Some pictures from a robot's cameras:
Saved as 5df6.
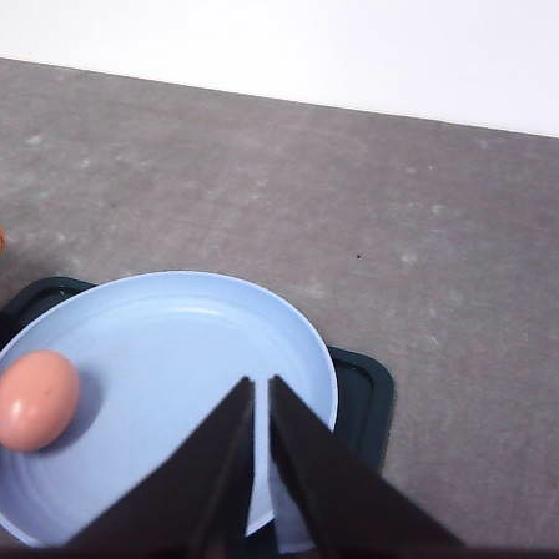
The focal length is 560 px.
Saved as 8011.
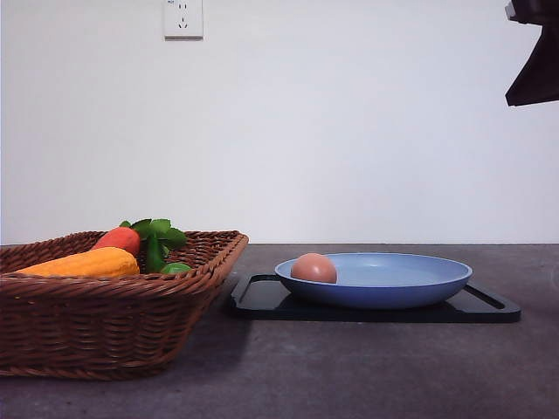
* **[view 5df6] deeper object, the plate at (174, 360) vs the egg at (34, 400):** The plate
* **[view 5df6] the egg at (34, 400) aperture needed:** 4.3 cm
